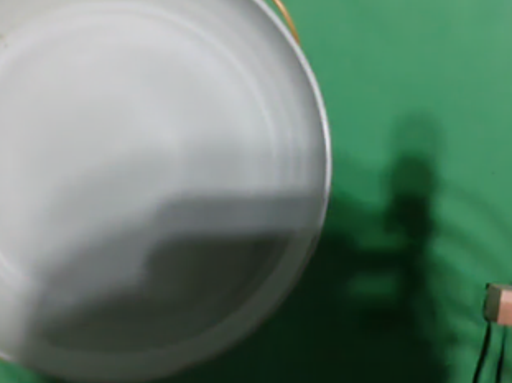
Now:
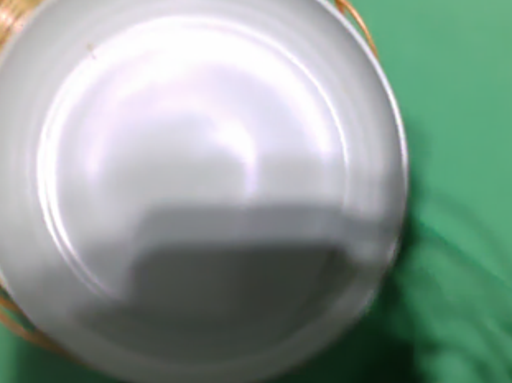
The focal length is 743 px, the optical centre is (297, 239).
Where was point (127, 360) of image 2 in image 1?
[51, 355]
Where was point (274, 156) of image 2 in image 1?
[197, 144]
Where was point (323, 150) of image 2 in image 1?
[248, 136]
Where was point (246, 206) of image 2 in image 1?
[171, 194]
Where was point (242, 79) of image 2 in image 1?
[162, 65]
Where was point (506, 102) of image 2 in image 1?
[433, 82]
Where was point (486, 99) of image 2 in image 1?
[413, 79]
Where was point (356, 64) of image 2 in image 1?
[274, 48]
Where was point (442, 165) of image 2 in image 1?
[370, 147]
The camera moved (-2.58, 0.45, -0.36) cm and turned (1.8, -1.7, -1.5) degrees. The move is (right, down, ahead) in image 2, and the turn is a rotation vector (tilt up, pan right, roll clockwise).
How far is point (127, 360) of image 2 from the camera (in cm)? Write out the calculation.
Same point in image 1: (51, 355)
Lens distortion: small
Corrected for the turn = (51, 355) rotated by (-1.8, 1.7, 1.5) degrees = (71, 372)
Parallax in x = 71 - 127 = -56 px
Pixels from centre = 71 - 297 = -226 px
Depth = (focal length × move right - pixels from centre × move ahead) / parallax = (743 × (-2.58) - (-226) × (-0.36)) / (-56) = (-1916.94 - 81.36) / (-56) = -1998.3 / (-56) = 35.7 cm
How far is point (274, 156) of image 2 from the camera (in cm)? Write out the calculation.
Same point in image 1: (197, 144)
Lens distortion: small
Corrected for the turn = (197, 144) rotated by (-1.8, 1.7, 1.5) degrees = (222, 166)
Parallax in x = 222 - 274 = -52 px
Pixels from centre = 222 - 297 = -75 px
Depth = (focal length × move right - pixels from centre × move ahead) / parallax = (743 × (-2.58) - (-75) × (-0.36)) / (-52) = (-1916.94 - 27) / (-52) = -1943.94 / (-52) = 37.4 cm
